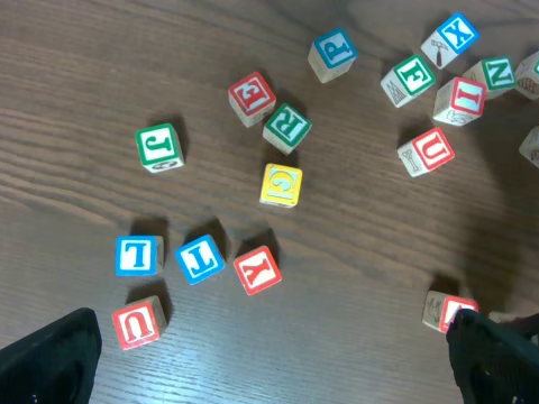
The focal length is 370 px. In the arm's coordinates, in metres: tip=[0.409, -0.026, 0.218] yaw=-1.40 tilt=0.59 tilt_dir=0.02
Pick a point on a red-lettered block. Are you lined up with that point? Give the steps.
Red-lettered block: at (257, 268)
Going straight down, the gripper lands at: (244, 275)
Offset right in the image: about 0.010 m
Offset up in the image: about 0.005 m
Image right, in the arm's axes = (cos(yaw), sin(yaw)) = (cos(-1.40), sin(-1.40)) = (0.170, -0.985)
Image up, in the arm's axes = (-sin(yaw), cos(yaw)) = (0.985, 0.170)
Move = offset right * image right + offset up * image up = 0.010 * (0.170, -0.985) + 0.005 * (0.985, 0.170) = (0.007, -0.009) m
Target = tip + move = (0.409, -0.026) + (0.007, -0.009) = (0.416, -0.035) m
Length of the move = sqrt(0.007^2 + (-0.009)^2) = 0.011 m
Lined up (within 0.02 m)? 0.011 < 0.02, so yes
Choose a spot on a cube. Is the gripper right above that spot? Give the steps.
Cube: at (409, 79)
Going straight down, the gripper lands at: (244, 275)
Offset right in the image: about 0.136 m
Offset up in the image: about 0.167 m
Image right, in the arm's axes = (cos(yaw), sin(yaw)) = (cos(-1.40), sin(-1.40)) = (0.170, -0.985)
Image up, in the arm's axes = (-sin(yaw), cos(yaw)) = (0.985, 0.170)
Move = offset right * image right + offset up * image up = 0.136 * (0.170, -0.985) + 0.167 * (0.985, 0.170) = (0.188, -0.106) m
Target = tip + move = (0.409, -0.026) + (0.188, -0.106) = (0.597, -0.132) m
Length of the move = sqrt(0.188^2 + (-0.106)^2) = 0.216 m
Lined up (within 0.02 m)? 0.216 >= 0.02, so no
